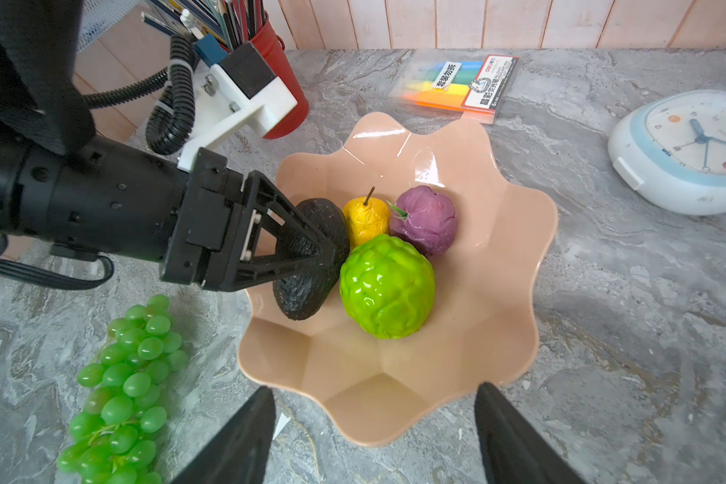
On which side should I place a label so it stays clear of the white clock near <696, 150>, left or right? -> left
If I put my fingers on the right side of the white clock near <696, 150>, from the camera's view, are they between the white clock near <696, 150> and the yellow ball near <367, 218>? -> no
